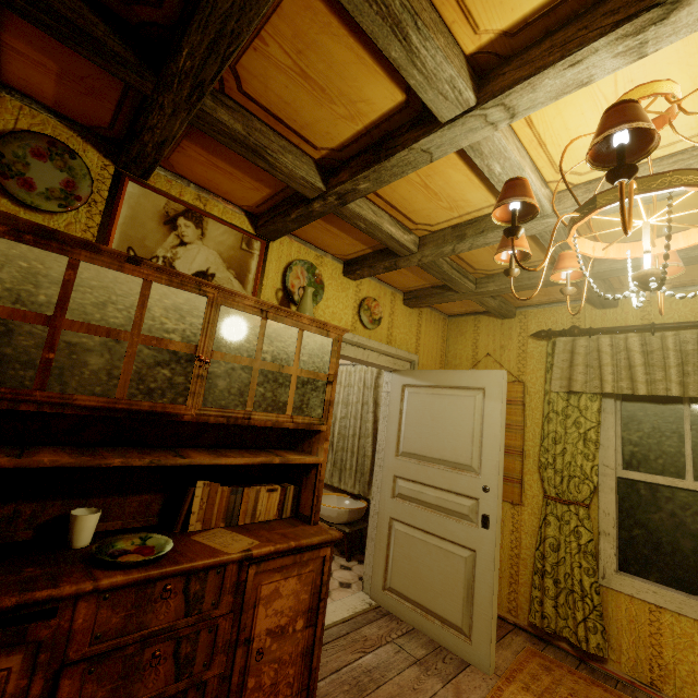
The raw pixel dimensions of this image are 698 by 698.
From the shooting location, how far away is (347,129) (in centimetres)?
160

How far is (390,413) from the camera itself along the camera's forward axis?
11.2 ft

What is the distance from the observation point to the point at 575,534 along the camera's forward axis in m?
2.77

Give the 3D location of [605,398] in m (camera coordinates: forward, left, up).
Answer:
(2.90, -2.14, -0.41)

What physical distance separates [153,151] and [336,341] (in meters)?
1.41

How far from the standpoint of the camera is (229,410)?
1.78 m

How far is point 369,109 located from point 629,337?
104 inches

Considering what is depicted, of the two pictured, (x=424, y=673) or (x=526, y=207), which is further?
(x=424, y=673)

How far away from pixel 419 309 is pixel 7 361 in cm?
326

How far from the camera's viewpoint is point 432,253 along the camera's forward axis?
242 cm

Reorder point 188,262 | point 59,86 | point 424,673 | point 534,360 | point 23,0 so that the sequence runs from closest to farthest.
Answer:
point 23,0 → point 59,86 → point 188,262 → point 424,673 → point 534,360

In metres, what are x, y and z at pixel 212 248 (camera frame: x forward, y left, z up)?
(2.22, 0.87, 0.64)

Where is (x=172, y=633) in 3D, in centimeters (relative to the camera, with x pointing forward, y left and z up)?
(142, 72, -116)

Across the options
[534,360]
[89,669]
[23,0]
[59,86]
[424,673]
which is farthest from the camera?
[534,360]

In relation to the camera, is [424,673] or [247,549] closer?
[247,549]

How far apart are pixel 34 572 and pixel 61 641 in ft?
0.85

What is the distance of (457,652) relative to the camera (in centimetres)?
253

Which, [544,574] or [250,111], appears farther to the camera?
[544,574]

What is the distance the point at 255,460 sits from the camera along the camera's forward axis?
1878mm

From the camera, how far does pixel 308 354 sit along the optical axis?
2.15m

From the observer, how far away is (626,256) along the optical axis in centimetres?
142

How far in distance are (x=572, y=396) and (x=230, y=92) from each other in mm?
3235

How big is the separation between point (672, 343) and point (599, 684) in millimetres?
2469
